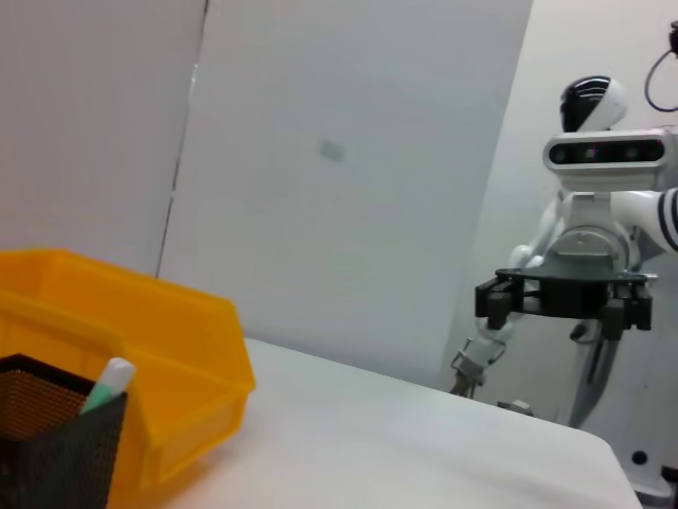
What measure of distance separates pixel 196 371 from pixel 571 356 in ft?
6.985

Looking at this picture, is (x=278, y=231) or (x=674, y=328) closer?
(x=278, y=231)

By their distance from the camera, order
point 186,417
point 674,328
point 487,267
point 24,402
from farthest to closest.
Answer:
point 487,267
point 674,328
point 186,417
point 24,402

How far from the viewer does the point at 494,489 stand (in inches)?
22.10

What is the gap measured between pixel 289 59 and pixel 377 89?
0.394 feet

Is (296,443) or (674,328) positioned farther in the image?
(674,328)

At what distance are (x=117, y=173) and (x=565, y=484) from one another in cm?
56.4

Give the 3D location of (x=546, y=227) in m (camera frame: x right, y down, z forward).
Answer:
(0.672, -0.093, 2.035)

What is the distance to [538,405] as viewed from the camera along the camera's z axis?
2443mm

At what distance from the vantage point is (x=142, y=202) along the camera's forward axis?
0.803 metres

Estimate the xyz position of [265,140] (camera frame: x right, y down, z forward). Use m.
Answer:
(-0.088, -0.154, 0.851)

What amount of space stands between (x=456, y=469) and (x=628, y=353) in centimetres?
159.4

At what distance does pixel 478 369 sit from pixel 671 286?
61.4 cm

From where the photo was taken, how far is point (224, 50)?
84.4 centimetres

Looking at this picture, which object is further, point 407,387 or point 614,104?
point 614,104

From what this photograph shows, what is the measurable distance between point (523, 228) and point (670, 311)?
0.654 metres

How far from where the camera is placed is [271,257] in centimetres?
86.7

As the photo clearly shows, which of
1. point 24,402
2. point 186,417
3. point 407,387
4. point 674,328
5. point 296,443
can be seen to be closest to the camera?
point 24,402

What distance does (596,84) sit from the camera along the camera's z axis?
196.3 cm

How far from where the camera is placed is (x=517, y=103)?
7.922 ft

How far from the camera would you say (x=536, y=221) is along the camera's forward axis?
2.452 m

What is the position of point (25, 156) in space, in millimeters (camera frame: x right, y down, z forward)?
(-272, -90, 580)

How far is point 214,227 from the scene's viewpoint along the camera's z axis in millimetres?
874
